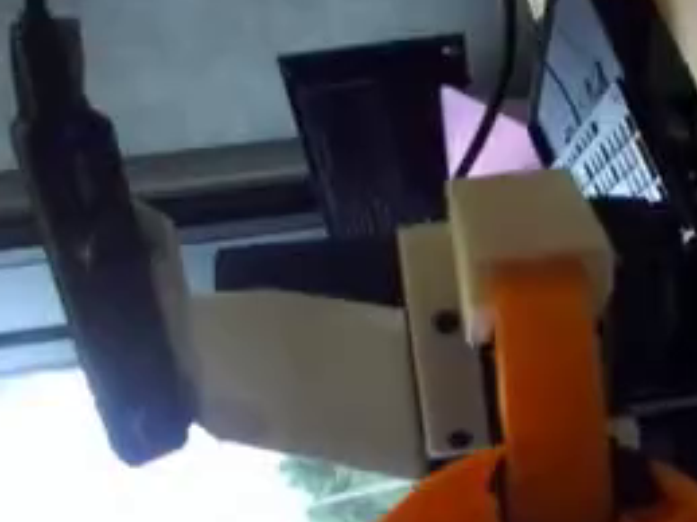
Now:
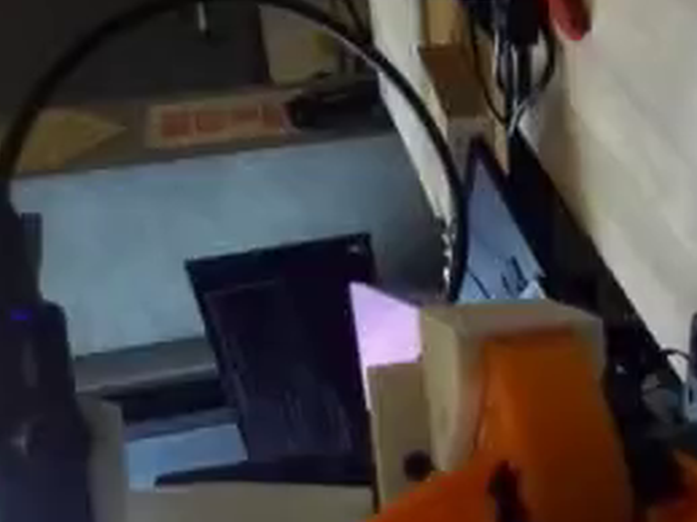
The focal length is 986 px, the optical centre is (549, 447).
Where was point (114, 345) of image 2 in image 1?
[210, 142]
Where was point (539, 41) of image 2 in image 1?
out of view
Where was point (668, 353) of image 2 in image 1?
out of view
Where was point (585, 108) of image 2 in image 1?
out of view
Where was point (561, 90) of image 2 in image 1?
out of view
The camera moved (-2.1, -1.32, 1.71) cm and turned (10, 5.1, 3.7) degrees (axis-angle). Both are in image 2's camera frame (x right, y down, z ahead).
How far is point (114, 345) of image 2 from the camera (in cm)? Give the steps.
Same point in image 1: (210, 142)
Lens distortion: small
Corrected for the turn = (210, 142) rotated by (-10, -5.1, -3.7) degrees = (109, 340)
Shift in x = 109 - 114 = -5 px, too small to triangulate
Depth by eye ≈ 244.7 cm
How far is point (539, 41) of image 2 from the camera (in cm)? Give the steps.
Same point in image 1: out of view, so can't triangulate
Depth by eye ≈ 78.0 cm
